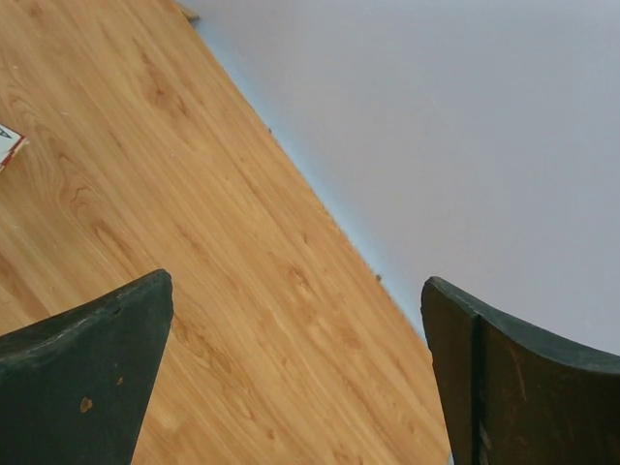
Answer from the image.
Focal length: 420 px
Query: depth of pixel x=523, y=368
Result: Around 7.5 centimetres.
Query: Distance between pixel x=341, y=103 and pixel x=222, y=146 please
Result: Around 19.3 centimetres.
Query: How far away does pixel x=532, y=275 sit from the point where this was shot?
Result: Around 61.1 centimetres.
Query: camera to pixel x=466, y=354 distance pls
Result: Around 10.3 centimetres.
Query: Estimate how far from the lens pixel x=222, y=146 is.
Result: Around 59.8 centimetres.
Query: Depth of pixel x=590, y=21 from the viewer?
Result: Around 46.1 centimetres.
Query: depth of pixel x=341, y=103
Result: Around 63.5 centimetres.
Query: How far back from the lens is pixel x=547, y=222?
Result: Around 57.0 centimetres.
